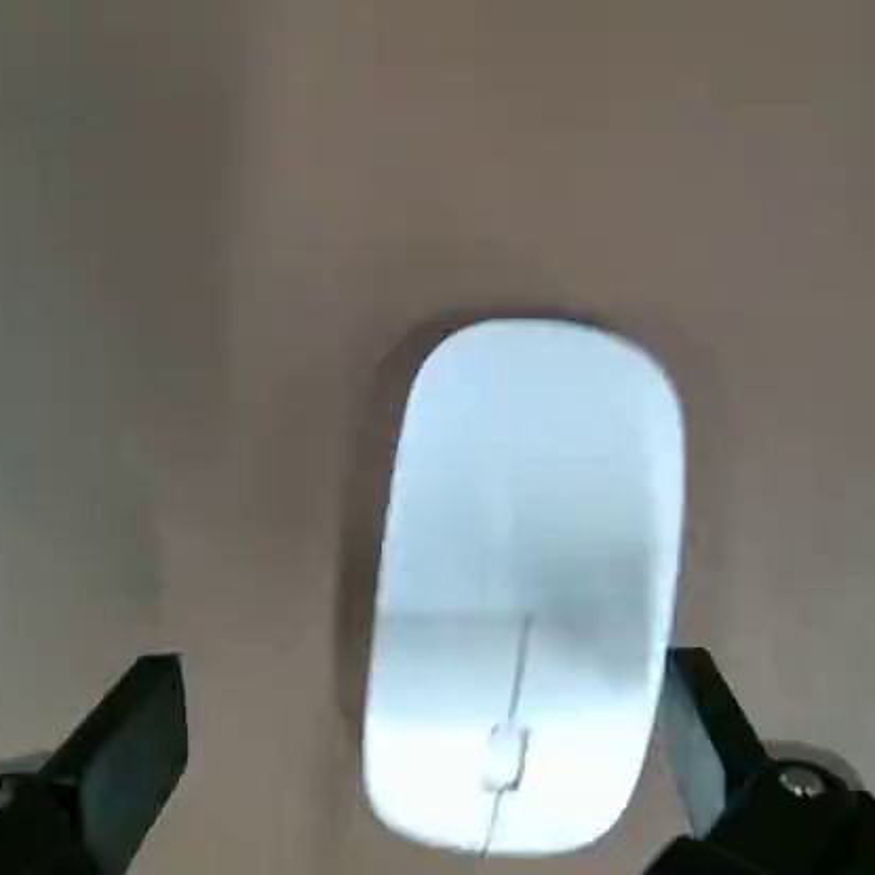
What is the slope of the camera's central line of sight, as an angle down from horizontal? 84 deg
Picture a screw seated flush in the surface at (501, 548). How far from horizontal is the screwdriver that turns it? 86 deg
